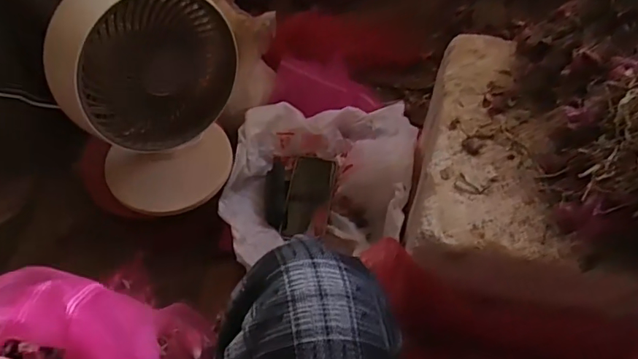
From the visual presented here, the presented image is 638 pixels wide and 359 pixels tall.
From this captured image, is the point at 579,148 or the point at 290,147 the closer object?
the point at 579,148

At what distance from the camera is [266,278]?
381mm

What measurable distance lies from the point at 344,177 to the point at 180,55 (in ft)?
1.20

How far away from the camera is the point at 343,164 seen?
3.088 feet

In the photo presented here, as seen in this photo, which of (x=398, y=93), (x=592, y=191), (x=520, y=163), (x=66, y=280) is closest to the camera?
(x=66, y=280)

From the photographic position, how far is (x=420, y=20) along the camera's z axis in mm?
1403

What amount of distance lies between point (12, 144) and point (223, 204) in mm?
547

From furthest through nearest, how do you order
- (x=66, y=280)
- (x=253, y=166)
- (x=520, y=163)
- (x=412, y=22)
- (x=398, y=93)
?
(x=412, y=22) > (x=398, y=93) > (x=253, y=166) > (x=520, y=163) > (x=66, y=280)

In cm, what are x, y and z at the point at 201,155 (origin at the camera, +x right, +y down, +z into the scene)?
(-20.5, -4.1, 88.1)

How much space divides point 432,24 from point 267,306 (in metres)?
1.20

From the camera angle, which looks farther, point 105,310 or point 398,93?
point 398,93

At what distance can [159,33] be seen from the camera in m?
0.65

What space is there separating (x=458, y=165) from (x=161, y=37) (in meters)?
0.42

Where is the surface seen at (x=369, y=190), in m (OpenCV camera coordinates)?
(0.086, 0.020, 0.873)

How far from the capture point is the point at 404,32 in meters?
1.38

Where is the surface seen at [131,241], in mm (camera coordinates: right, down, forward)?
(-332, 111, 898)

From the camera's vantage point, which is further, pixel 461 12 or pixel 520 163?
pixel 461 12

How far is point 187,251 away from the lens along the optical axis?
91.2 centimetres

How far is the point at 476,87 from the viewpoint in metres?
0.74

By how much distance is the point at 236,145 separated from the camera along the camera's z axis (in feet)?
3.02

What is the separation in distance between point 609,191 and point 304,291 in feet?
1.24

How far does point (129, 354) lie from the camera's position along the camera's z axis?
0.50m

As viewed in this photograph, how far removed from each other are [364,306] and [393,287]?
1.220ft
